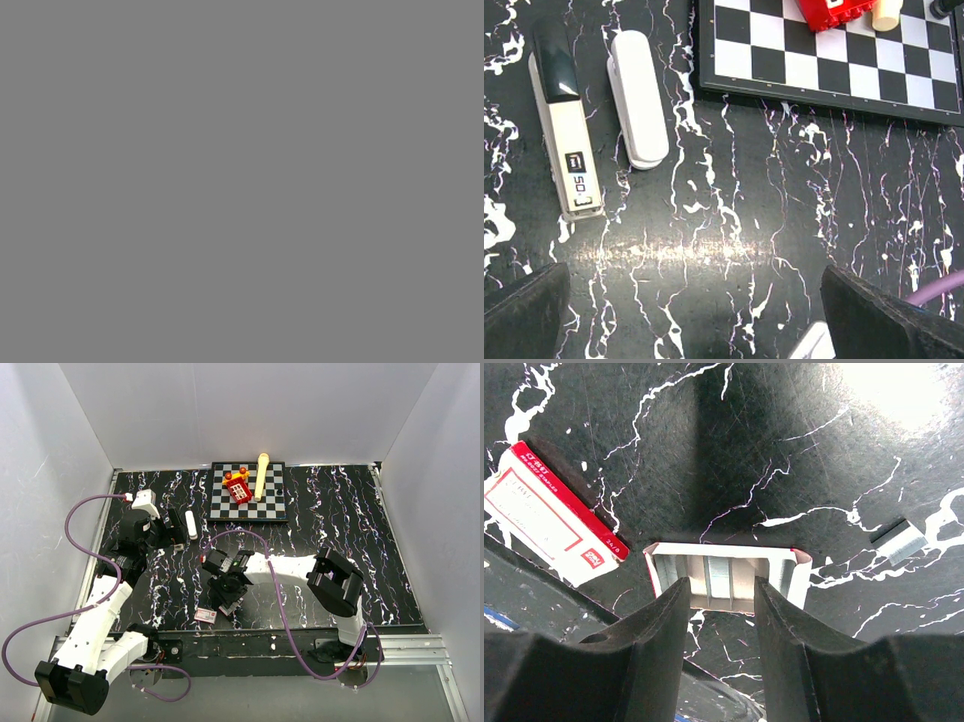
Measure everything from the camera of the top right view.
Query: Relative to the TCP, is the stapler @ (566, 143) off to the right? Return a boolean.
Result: false
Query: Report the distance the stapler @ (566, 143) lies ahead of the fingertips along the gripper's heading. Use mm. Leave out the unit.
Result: 168
